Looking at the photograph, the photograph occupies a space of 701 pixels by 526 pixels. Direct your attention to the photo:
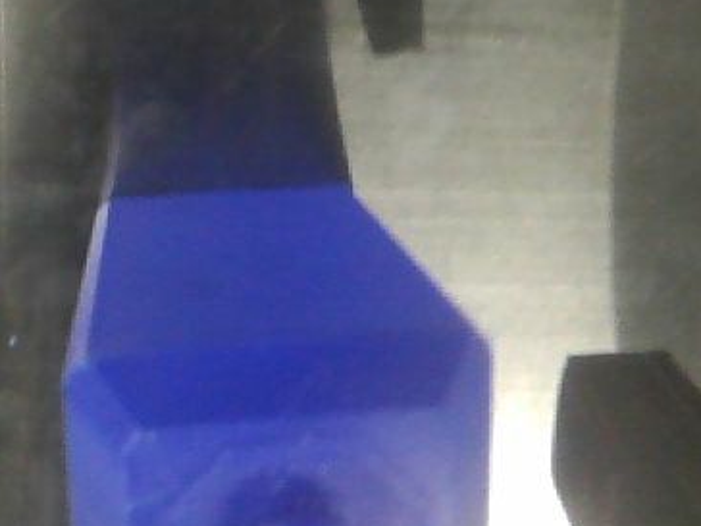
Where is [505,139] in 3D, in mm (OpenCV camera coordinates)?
(25, -20, 159)

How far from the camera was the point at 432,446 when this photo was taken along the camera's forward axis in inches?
3.83

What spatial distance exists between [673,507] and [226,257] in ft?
0.192

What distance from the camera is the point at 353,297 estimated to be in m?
0.110

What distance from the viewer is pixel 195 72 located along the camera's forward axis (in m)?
0.142

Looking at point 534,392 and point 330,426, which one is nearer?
point 330,426

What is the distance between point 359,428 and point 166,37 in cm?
7.4

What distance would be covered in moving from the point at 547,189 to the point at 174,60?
6.6cm

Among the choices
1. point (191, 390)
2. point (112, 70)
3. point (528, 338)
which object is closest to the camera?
point (191, 390)

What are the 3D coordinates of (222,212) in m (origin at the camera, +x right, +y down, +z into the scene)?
(-0.019, -0.007, 0.140)

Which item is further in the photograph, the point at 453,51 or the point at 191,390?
the point at 453,51

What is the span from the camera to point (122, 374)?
0.092 m

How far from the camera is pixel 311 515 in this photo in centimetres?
9.6

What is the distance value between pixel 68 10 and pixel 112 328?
60 mm

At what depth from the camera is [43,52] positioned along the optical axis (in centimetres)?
13.8

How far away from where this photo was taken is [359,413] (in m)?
0.094

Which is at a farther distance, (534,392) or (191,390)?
(534,392)

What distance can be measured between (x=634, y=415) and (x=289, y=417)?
1.47 inches

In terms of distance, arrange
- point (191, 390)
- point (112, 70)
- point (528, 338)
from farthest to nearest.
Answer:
point (528, 338)
point (112, 70)
point (191, 390)

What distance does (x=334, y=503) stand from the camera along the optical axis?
0.096 meters

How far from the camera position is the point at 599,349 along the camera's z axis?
0.174m

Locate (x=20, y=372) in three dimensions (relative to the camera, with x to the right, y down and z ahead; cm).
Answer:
(-5.4, 1.8, 15.3)

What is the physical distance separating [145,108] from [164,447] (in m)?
0.068
